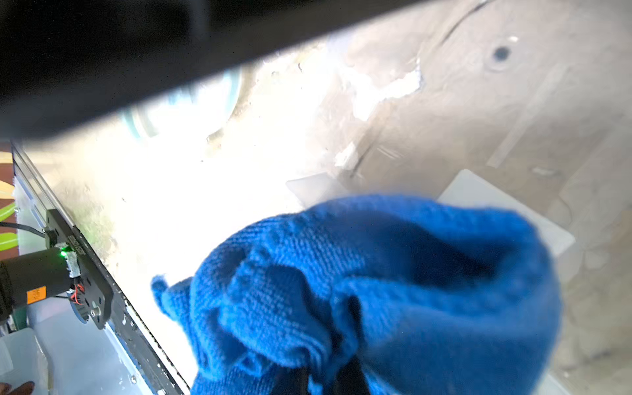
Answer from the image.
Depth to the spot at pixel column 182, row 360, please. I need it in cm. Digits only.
23.6
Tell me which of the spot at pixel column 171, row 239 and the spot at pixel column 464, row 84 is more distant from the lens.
spot at pixel column 171, row 239
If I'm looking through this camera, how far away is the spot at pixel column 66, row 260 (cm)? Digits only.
31.0
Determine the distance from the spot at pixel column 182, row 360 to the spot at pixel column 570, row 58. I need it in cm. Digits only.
35.0
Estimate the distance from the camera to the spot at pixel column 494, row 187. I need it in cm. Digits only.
9.2
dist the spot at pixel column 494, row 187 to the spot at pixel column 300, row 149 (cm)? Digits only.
9.5
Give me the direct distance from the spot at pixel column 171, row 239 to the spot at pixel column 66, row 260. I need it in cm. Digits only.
23.6
